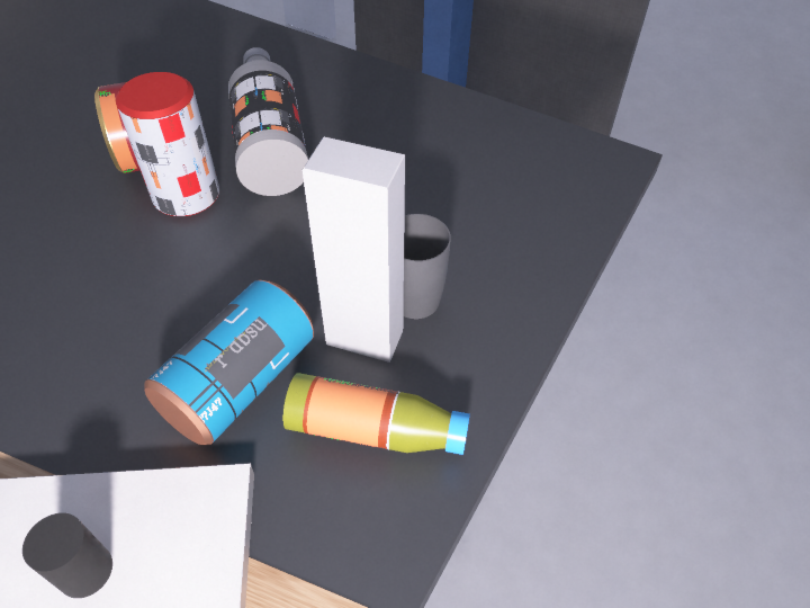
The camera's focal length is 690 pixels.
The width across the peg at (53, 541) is 3.4cm.
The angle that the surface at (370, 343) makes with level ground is 90°.
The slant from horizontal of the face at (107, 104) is 19°.
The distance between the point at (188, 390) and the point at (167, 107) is 25.3cm.
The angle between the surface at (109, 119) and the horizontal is 41°.
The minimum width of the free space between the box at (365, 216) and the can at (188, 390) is 0.9cm.
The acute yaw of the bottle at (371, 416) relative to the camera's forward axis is 79°.
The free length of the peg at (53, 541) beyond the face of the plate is 5.4cm.
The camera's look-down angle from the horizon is 52°.
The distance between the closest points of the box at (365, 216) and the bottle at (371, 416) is 4.1cm.
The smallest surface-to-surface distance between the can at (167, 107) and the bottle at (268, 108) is 2.1cm.
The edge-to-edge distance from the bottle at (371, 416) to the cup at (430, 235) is 8.7cm.
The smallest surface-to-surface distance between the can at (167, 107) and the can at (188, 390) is 14.5cm.
